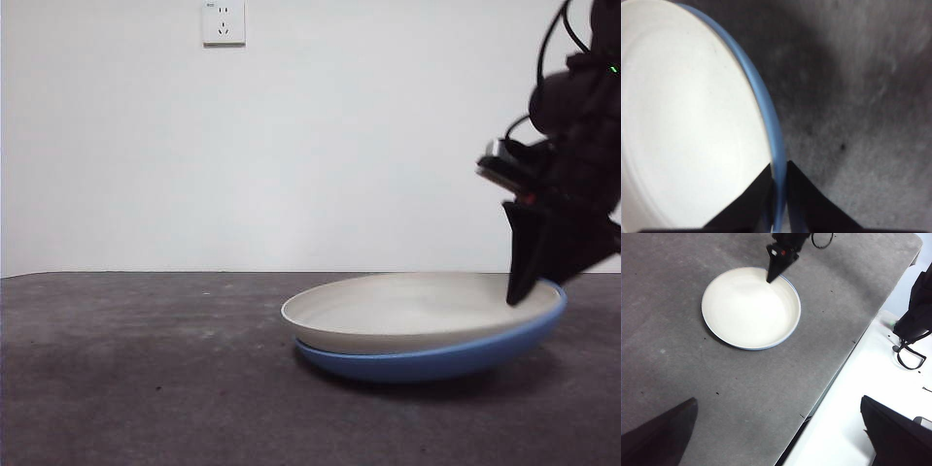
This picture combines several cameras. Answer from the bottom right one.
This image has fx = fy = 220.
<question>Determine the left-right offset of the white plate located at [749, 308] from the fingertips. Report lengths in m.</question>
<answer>0.070 meters left</answer>
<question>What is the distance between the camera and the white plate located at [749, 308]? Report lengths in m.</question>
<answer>about 0.505 meters</answer>
